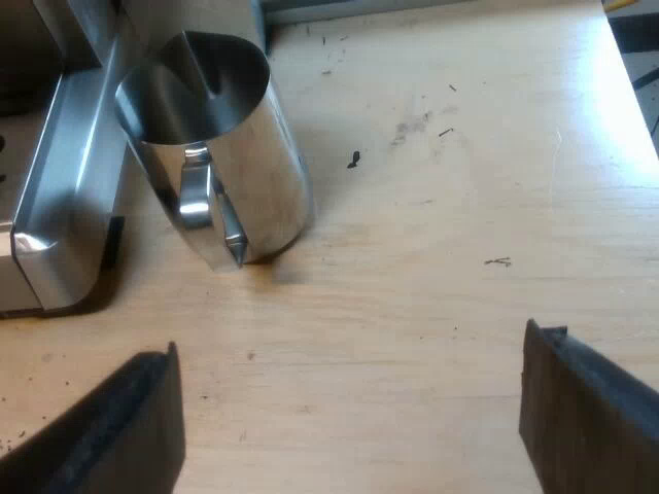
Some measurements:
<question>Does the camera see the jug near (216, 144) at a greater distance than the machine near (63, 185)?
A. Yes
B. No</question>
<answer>B</answer>
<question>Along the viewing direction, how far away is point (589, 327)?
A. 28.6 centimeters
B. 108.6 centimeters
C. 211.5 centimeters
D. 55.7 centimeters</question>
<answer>A</answer>
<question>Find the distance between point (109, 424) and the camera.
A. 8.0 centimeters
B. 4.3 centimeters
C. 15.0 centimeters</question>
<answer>A</answer>
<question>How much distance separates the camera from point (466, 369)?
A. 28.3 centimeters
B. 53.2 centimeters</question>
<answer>A</answer>
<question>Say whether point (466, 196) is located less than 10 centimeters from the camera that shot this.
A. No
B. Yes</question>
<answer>A</answer>
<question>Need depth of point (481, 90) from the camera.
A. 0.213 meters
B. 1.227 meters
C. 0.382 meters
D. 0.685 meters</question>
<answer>C</answer>
